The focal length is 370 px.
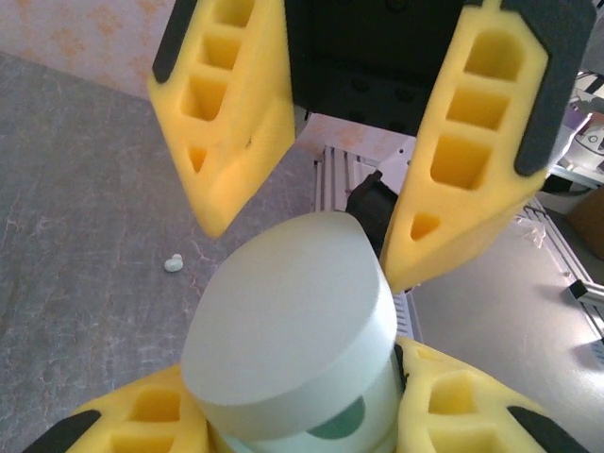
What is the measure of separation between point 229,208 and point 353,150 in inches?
28.91

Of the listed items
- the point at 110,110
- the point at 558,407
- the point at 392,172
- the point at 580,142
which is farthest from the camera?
the point at 580,142

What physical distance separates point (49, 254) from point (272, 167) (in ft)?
1.311

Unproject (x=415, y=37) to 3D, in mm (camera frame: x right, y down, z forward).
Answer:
(37, -59, 115)

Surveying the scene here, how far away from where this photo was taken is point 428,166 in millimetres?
75

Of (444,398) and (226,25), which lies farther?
(226,25)

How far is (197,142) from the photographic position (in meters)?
0.085

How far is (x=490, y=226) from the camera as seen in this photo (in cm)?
7.7

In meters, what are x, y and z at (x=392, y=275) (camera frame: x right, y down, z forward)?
(0.019, 0.010, 0.075)

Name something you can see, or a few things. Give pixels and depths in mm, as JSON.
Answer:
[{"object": "tiny earbud", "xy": [172, 263], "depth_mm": 443}, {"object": "pale mint charging case", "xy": [293, 322], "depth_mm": 61}]

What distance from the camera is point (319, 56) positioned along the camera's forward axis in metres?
0.132

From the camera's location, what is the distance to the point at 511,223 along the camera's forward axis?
2.690 feet

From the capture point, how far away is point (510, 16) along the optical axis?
0.078m

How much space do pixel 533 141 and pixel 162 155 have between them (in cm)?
59.5

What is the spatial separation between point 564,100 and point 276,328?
7.2 cm

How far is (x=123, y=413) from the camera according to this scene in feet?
0.205

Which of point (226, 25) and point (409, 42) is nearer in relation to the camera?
point (226, 25)

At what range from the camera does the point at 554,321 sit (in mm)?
626
